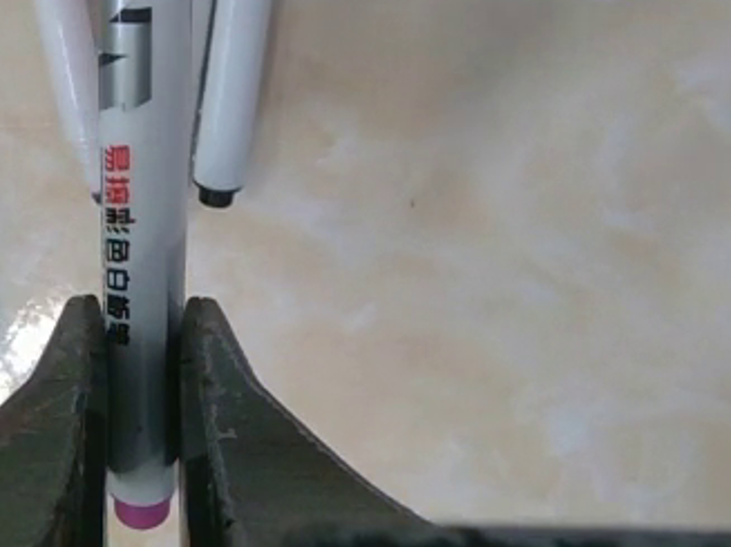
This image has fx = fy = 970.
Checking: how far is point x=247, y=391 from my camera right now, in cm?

10.6 centimetres

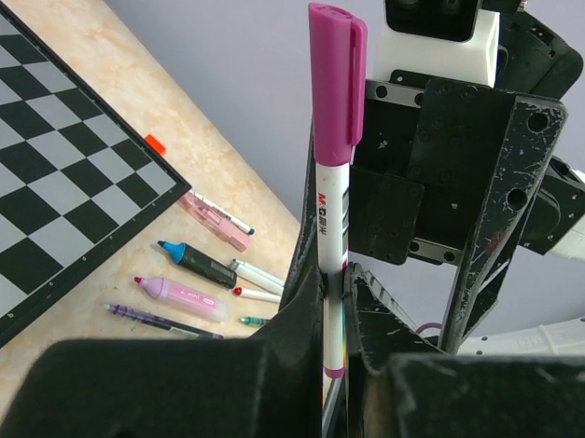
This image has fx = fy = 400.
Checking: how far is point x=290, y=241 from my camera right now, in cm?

63.5 centimetres

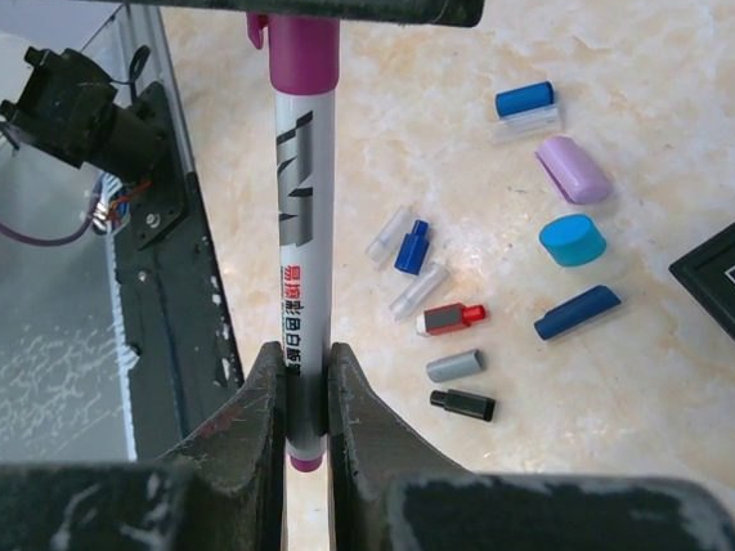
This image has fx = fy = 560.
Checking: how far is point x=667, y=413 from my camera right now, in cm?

26.1 centimetres

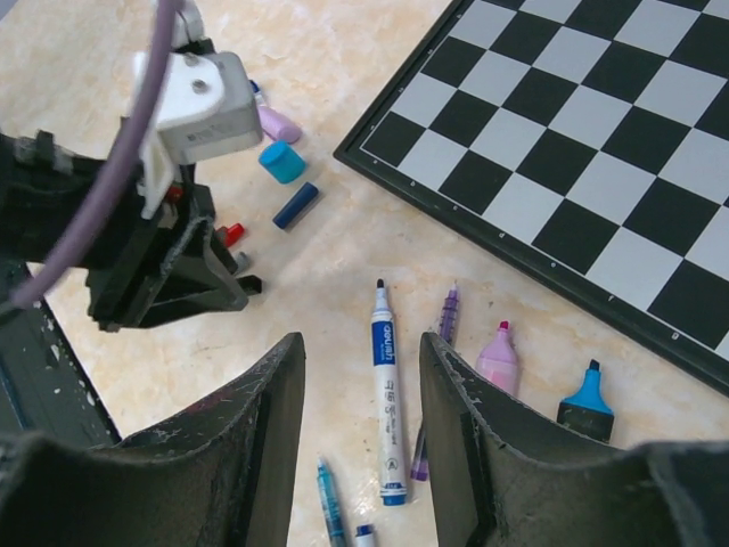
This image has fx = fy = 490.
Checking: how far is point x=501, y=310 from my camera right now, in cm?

30.3 centimetres

